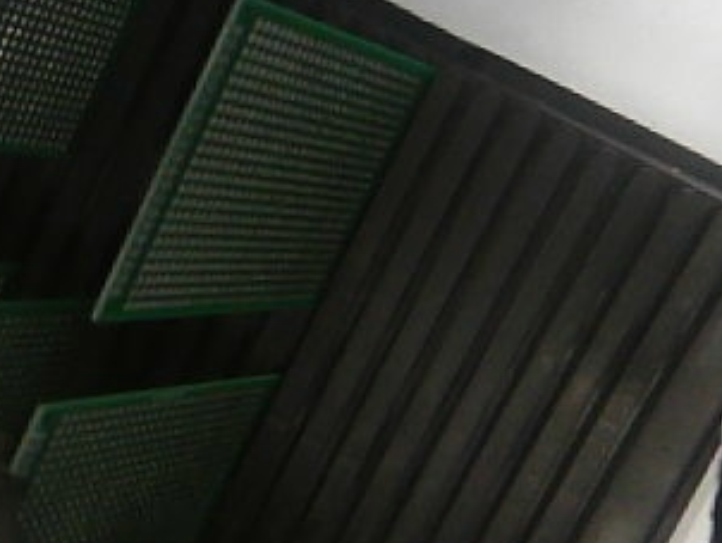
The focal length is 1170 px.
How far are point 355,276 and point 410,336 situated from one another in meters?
0.02

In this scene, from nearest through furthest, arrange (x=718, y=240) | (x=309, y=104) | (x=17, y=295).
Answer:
(x=309, y=104) → (x=718, y=240) → (x=17, y=295)

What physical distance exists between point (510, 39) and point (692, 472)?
0.11 metres

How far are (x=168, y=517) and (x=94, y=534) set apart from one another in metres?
0.03

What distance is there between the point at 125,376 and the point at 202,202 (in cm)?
8.3

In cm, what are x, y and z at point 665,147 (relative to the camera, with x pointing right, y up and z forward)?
(7.2, 3.0, 27.8)

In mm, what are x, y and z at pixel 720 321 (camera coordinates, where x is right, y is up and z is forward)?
(76, -10, 249)

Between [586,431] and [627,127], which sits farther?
[627,127]

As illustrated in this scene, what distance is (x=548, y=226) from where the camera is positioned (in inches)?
9.97

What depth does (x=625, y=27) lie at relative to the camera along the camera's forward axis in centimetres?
28.0

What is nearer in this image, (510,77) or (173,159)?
(173,159)

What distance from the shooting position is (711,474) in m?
0.29

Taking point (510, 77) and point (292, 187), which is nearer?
point (292, 187)

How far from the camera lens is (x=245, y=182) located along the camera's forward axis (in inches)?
8.42

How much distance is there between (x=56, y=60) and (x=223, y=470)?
99 mm

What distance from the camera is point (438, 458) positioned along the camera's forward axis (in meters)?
0.26

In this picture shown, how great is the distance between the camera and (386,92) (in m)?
0.24

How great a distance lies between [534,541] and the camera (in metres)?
0.26

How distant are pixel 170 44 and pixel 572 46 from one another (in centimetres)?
9.6

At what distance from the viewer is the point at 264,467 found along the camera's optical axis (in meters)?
0.27

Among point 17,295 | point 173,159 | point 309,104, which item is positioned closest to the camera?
point 173,159

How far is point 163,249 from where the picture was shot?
0.20m

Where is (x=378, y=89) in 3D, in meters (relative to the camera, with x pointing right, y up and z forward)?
(0.004, 0.037, 0.239)
